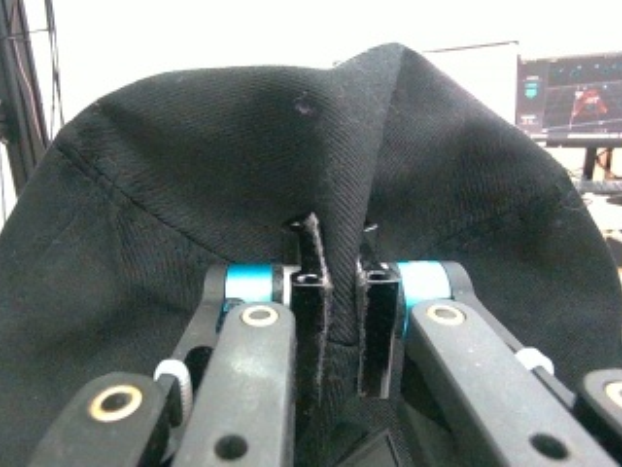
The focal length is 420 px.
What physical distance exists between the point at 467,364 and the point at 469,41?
5.585ft

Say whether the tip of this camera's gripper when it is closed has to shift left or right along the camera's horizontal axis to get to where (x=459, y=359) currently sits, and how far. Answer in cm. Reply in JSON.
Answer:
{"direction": "right", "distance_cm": 2.1}

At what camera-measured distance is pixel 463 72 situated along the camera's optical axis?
4.969 feet

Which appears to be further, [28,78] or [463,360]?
[28,78]

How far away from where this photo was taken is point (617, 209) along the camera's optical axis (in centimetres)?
132.3

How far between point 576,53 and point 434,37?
466 millimetres

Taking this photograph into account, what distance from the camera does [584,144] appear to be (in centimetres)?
155.1

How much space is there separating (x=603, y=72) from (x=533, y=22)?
28.6cm

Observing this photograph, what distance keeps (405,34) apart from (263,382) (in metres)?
1.698

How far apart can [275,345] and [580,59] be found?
1796mm

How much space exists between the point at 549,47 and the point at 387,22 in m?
0.552

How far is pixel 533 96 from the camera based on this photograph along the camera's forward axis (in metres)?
1.567

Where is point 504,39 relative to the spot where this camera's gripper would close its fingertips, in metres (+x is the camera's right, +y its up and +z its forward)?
(0.666, 0.678, 1.394)

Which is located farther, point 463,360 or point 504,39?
point 504,39

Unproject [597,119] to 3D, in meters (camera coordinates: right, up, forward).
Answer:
(0.983, 0.392, 1.518)

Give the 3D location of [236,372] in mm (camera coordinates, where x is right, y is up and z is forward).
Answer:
(-11, -20, 60)

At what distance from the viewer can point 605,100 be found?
149.5 centimetres

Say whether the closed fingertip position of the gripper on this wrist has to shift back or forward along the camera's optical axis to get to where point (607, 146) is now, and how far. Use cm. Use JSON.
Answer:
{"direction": "forward", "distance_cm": 141.2}

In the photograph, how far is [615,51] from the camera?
4.759 feet

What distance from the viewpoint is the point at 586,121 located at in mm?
1533

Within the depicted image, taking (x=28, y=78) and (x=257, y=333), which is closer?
(x=257, y=333)

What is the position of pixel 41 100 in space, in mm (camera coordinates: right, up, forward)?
(-645, 319, 962)

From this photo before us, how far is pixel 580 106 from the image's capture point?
1528mm

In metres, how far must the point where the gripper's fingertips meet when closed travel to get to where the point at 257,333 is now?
0.046

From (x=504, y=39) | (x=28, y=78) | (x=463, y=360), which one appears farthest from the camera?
(x=504, y=39)

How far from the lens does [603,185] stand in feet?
5.020

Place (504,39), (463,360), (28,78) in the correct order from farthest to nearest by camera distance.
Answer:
(504,39)
(28,78)
(463,360)
